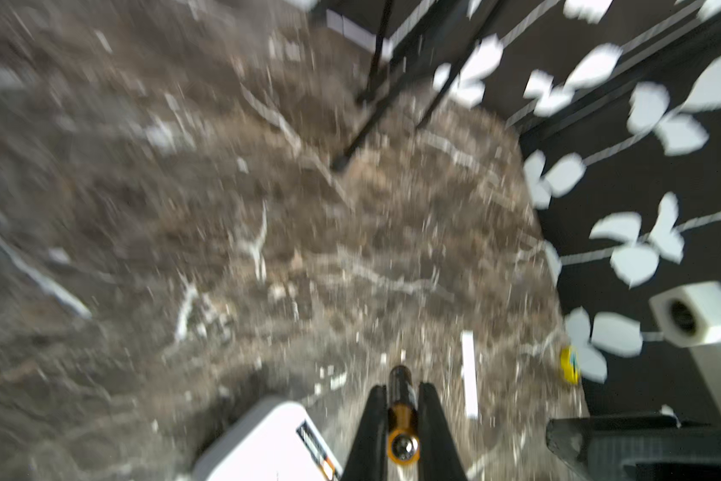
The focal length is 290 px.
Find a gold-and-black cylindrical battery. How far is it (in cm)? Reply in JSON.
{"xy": [401, 443], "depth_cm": 7.6}
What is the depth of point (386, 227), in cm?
38.2
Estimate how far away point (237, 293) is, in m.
0.25
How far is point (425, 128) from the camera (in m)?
0.51
